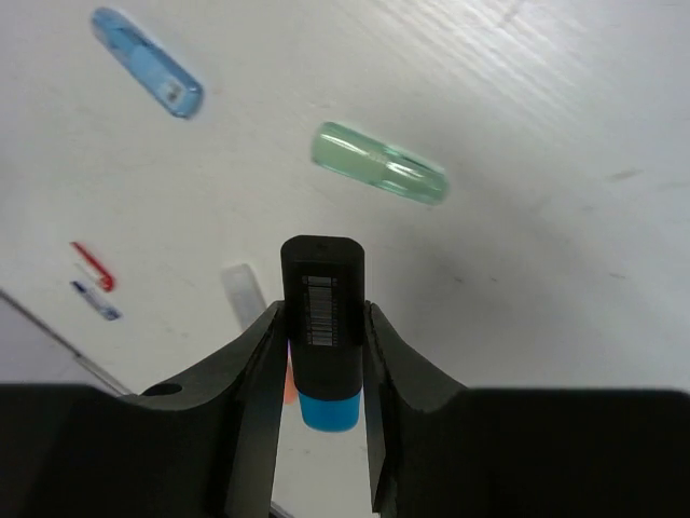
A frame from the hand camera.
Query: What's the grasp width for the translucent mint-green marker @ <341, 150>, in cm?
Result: 2.5 cm
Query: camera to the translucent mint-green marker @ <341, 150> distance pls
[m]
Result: 0.257 m
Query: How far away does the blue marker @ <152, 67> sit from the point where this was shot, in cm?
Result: 27.0 cm
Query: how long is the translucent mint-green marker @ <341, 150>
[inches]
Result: 3.4 in
